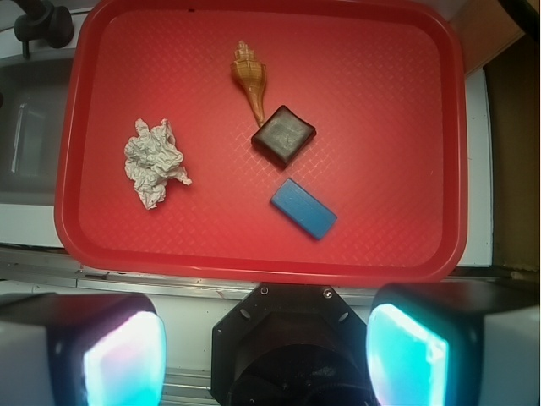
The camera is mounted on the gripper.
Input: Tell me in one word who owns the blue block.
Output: Unknown
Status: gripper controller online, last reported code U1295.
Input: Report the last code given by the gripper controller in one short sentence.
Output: The last reported code is U1295.
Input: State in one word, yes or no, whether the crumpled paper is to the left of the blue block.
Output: Yes
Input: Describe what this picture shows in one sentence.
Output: A red tray holds a crumpled piece of paper, a brown shell-shaped object, a dark brown square object and a blue block, with parts of a gripper visible at the bottom.
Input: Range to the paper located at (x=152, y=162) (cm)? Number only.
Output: 27.0
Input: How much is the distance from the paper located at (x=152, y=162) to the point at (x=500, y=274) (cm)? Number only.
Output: 38.5
